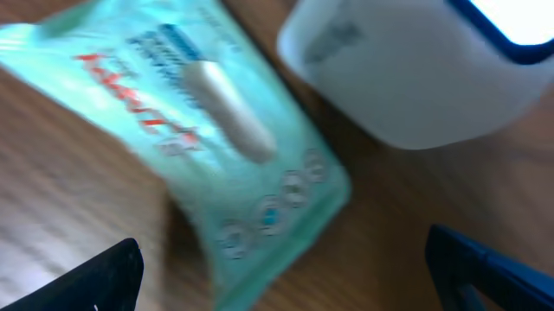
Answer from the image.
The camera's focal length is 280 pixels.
If the image were rotated by 180 degrees, would the green packet seen at (x=199, y=121) lie to the right or left of the scanner seen at (x=415, y=70)?
right
To drag a selection box from the center of the green packet seen at (x=199, y=121) to the center of the scanner seen at (x=415, y=70) in top-origin pixel coordinates, would the y displacement be positive or negative?
negative
From the camera's view, which side of the scanner seen at (x=415, y=70) should you push, right or left, to slide it toward the green packet seen at (x=199, y=121)?
right
Sliding a ruler held flat across the picture from its top edge downward, which of the scanner seen at (x=415, y=70) or the green packet seen at (x=199, y=121) does the ruler reach first?
the scanner
